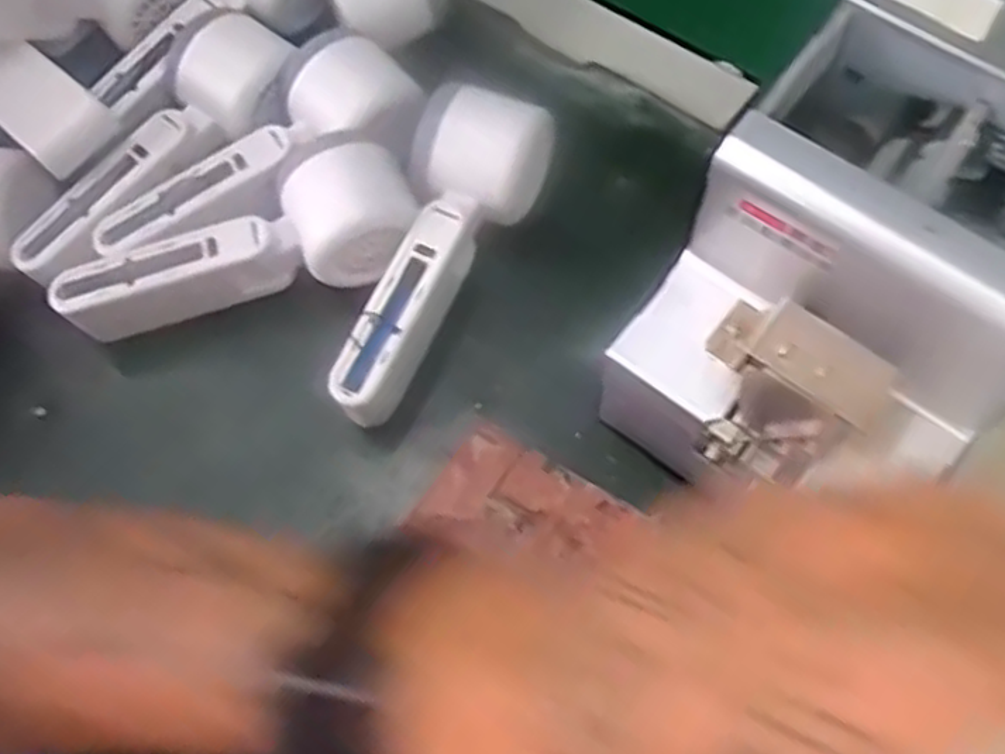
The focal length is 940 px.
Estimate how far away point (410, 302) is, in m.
0.41
